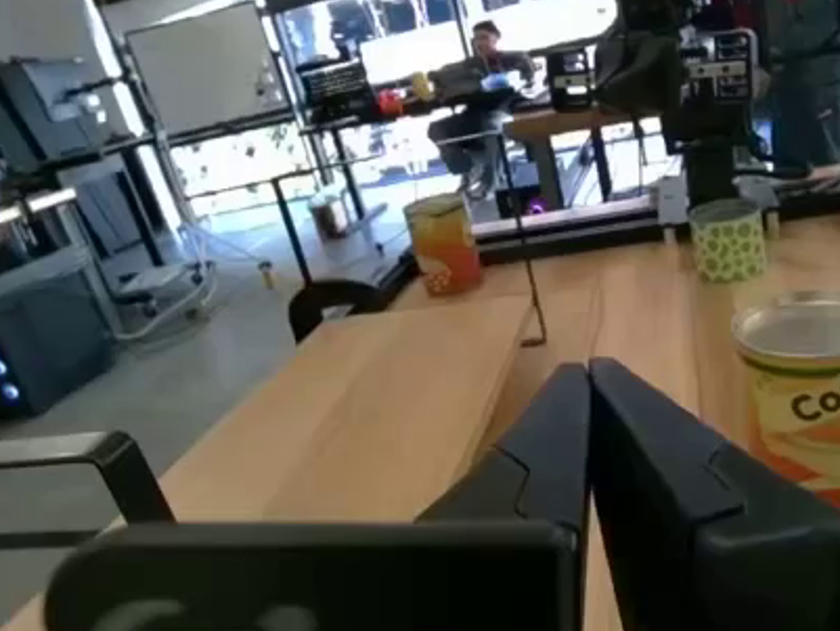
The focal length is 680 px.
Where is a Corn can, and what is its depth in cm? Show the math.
Position in the image: (436, 214)
Endpoints: (416, 253), (472, 238)
Apparent size = sqrt((472 - 416)**2 + (253 - 238)**2) = 58 px
Real size ~ 6.2 cm
Distance from the camera = focal length * real size / apparent size = 680 * 6.2 / 58 = 72.7 cm
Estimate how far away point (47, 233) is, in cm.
334.1
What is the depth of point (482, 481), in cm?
6.7
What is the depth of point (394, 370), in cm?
48.3
